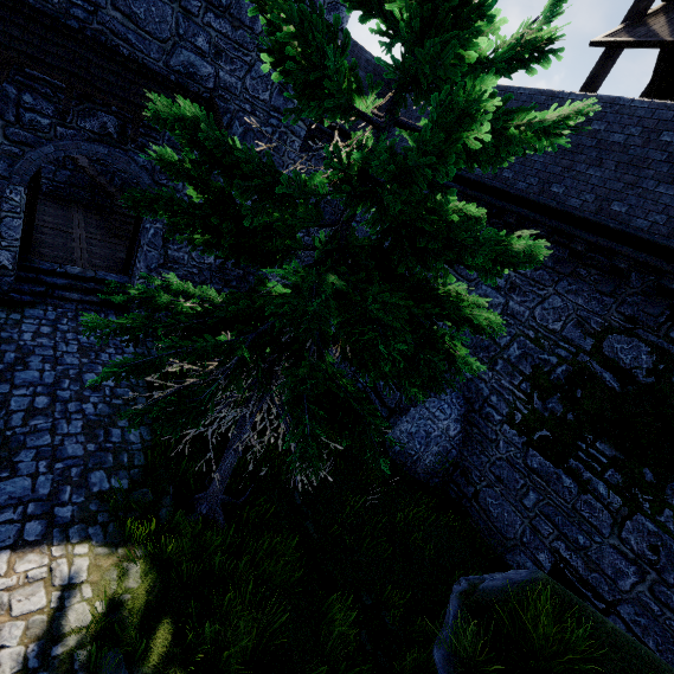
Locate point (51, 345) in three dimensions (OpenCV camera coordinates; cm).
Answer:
(-662, 20, 866)

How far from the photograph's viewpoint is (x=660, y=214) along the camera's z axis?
7.86 metres

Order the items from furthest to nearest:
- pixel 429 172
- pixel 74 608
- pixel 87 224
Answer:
1. pixel 87 224
2. pixel 74 608
3. pixel 429 172

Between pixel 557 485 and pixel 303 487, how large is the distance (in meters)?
6.02

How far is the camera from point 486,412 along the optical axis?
1063 centimetres

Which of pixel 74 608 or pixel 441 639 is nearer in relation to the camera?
pixel 74 608

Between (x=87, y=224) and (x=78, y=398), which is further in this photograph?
(x=87, y=224)

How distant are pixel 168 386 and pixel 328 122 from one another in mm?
7186

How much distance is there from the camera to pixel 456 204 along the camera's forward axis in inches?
213

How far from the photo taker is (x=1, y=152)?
8.35 meters

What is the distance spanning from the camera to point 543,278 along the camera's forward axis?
9914 mm

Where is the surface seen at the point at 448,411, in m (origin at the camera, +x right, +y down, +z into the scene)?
(3.20, 2.15, 10.93)

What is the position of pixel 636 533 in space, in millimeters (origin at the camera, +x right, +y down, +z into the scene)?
(6168, 4050, 7906)

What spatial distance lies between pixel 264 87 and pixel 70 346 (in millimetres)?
8380

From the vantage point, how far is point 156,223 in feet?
35.1

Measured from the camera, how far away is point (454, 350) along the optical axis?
382cm

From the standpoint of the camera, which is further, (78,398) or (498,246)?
(78,398)

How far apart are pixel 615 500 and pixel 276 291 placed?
338 inches

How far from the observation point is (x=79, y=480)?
6.14 meters

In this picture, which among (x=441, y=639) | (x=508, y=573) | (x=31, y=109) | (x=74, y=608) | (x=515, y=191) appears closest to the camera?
(x=74, y=608)

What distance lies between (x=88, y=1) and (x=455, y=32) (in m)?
9.26

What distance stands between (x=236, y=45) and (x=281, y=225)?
26.8ft

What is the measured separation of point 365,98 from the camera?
12.6ft
